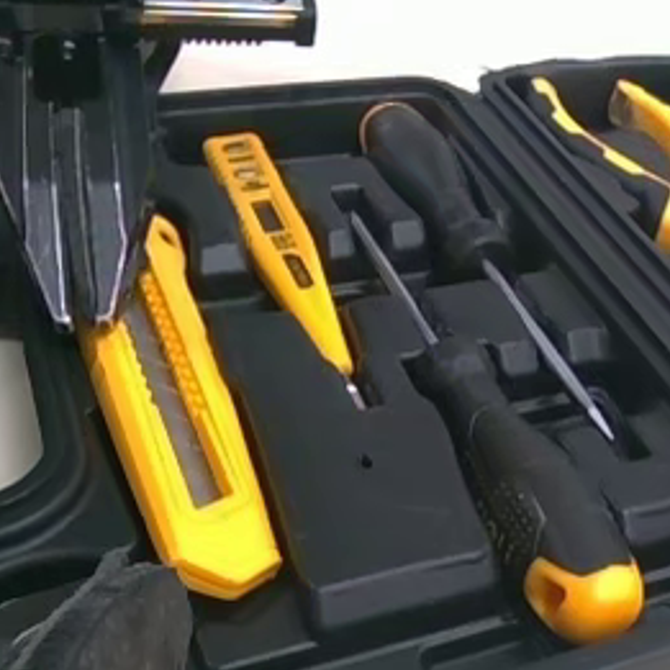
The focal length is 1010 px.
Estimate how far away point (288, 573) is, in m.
0.206
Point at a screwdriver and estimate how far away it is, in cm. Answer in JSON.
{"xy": [558, 537], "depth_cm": 20.2}
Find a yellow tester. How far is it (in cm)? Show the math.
Pixel: (157, 383)
Opposite edges: (112, 435), (229, 396)
Size in pixels = √((229 - 112)² + (435 - 396)²) = 123 px
Physical size ≈ 2.6 cm
Depth = focal length × physical size / size in pixels = 1010 × 2.6 / 123 = 21.3 cm
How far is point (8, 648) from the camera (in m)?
0.073
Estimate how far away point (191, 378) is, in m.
0.225
